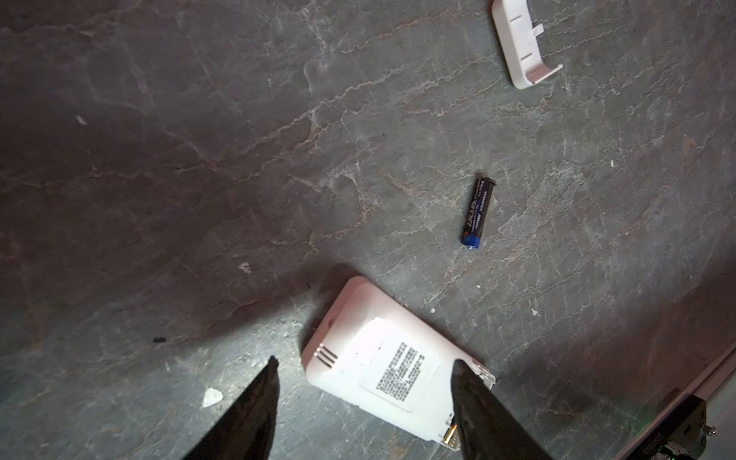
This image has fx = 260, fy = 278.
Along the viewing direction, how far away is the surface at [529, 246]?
19.3cm
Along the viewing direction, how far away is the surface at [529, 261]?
19.5cm
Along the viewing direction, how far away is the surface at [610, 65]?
21.0cm
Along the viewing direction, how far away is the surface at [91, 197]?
10.2cm
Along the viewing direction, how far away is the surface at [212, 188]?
11.7cm
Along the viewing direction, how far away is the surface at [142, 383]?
11.3cm
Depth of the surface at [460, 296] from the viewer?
17.3cm
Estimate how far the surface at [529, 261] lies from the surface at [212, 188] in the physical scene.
21.2cm
